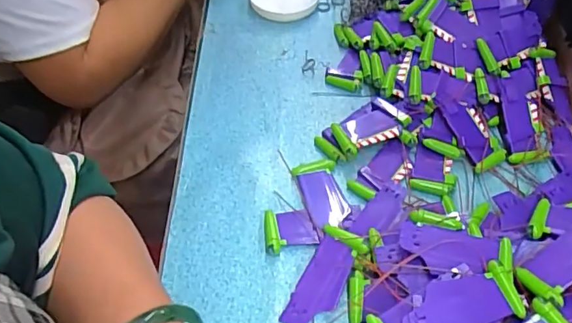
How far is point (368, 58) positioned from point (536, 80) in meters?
0.19

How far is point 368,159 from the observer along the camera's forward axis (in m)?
0.49

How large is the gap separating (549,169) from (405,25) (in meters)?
0.23

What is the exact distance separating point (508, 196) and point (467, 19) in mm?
215

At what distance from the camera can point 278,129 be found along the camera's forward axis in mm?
532

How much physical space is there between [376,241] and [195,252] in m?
0.16

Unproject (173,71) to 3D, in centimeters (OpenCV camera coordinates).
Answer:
(-17.7, -14.3, 79.6)

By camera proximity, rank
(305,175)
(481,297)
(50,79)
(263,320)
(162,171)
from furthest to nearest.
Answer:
(162,171), (50,79), (305,175), (263,320), (481,297)

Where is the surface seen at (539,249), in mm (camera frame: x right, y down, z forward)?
(202, 70, 382)

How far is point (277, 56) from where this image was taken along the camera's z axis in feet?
1.97

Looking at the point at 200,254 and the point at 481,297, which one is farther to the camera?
the point at 200,254

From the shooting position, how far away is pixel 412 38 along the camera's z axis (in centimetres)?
54.5

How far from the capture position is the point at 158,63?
80.0cm

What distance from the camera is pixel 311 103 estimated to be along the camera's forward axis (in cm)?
55.2

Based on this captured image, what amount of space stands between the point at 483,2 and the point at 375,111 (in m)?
0.19

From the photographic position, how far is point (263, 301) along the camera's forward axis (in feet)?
1.38

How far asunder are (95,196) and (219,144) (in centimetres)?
14.9

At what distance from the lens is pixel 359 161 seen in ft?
1.62

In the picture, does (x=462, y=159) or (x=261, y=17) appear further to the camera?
(x=261, y=17)

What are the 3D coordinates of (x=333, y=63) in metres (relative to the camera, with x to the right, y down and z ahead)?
(0.057, -0.118, 0.585)

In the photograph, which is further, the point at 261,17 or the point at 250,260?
the point at 261,17

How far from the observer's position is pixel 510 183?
473 mm

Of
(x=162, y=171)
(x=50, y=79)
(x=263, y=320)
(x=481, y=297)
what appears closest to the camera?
(x=481, y=297)
